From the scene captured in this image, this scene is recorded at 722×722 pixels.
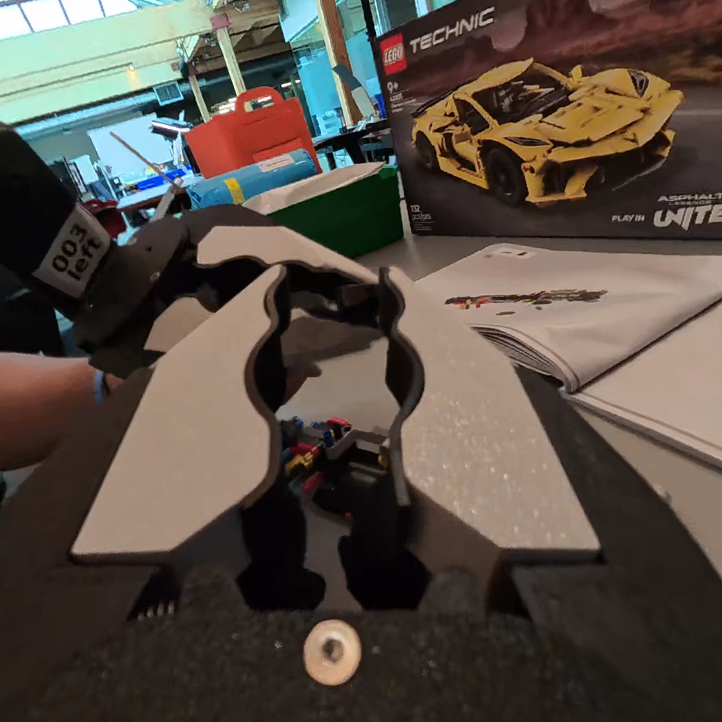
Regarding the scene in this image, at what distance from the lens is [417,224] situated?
2.222 feet

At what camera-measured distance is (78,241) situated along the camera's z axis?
0.218m

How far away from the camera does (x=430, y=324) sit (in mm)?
107

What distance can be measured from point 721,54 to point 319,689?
499mm

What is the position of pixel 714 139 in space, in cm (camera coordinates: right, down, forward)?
(28.9, -18.4, 39.3)

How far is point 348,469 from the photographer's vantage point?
287mm

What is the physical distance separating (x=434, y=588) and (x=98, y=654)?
0.037 m

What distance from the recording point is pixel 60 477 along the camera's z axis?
0.073 metres

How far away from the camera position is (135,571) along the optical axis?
0.205 feet

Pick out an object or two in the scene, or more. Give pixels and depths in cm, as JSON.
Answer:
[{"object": "open instruction booklet", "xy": [636, 343], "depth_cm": 31.1}, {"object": "lego box", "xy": [574, 95], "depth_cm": 44.8}, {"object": "partly built lego assembly", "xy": [326, 451], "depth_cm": 27.8}]

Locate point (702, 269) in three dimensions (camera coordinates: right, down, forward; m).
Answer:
(0.254, -0.071, 0.365)

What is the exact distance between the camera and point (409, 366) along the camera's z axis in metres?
0.100

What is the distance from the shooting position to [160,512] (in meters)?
0.069
